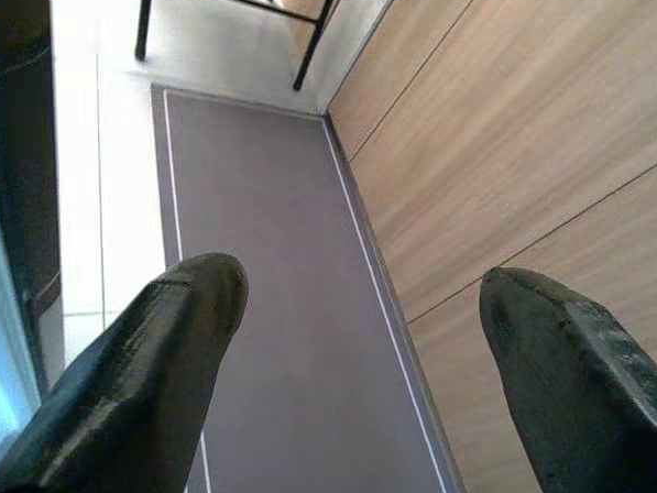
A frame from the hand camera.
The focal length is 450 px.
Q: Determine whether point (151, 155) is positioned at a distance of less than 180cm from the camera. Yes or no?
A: Yes
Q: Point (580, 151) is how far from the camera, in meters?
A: Approximately 0.677m.
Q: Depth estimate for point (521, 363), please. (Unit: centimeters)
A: 8.2cm.
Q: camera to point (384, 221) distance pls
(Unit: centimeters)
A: It's 110.6cm away.
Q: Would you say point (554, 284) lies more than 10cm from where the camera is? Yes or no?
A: No
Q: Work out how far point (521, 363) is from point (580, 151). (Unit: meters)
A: Roughly 0.709m in a straight line.
